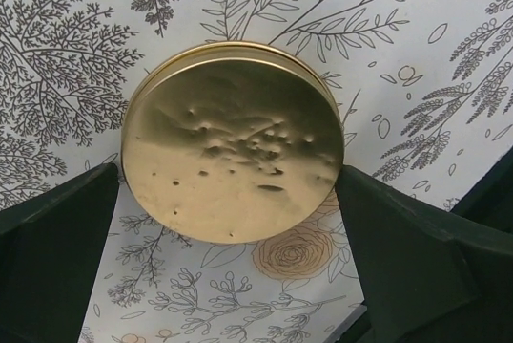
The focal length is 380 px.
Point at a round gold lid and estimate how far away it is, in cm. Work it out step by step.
Location: (232, 145)
Edge pixels: (122, 142), (342, 142)
Size in pixels = 342 - 122 = 220 px
True size: about 7.9 cm
Depth = focal length * true size / size in pixels = 380 * 7.9 / 220 = 13.6 cm
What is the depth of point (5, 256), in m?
0.08
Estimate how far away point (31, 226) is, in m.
0.09
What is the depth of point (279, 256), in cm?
18.1
